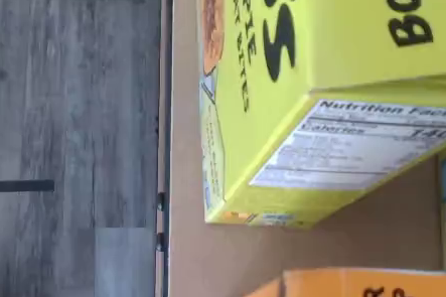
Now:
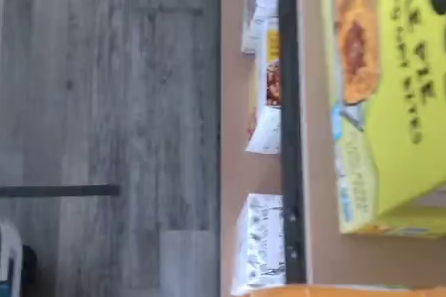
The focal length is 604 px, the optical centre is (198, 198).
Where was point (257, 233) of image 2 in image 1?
hidden
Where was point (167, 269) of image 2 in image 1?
[102, 268]
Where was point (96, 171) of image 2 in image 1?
[28, 166]
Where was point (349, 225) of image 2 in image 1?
[210, 212]
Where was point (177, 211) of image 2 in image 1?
[114, 208]
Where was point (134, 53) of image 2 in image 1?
[71, 43]
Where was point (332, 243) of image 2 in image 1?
[196, 233]
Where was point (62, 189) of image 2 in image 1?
out of view
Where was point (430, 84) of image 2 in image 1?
[253, 38]
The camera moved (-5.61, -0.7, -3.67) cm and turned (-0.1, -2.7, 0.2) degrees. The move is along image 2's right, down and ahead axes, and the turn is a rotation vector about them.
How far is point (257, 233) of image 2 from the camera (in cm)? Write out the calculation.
Same point in image 1: hidden, so can't triangulate
Depth ≈ 78.8 cm
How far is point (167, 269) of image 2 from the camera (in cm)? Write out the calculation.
Same point in image 1: (102, 268)
Lens distortion: small
Corrected for the turn = (102, 268) rotated by (0.1, 2.7, -0.2) degrees = (131, 267)
Parallax in x = 131 − 167 = -36 px
Pixels from centre = 131 − 198 = -67 px
Depth = (focal length × move right − pixels from centre × move ahead) / parallax = (604 × (-5.61) − (-67) × (-3.67)) / (-36) = (-3388.44 − 245.89) / (-36) = -3634.33 / (-36) = 101.0 cm
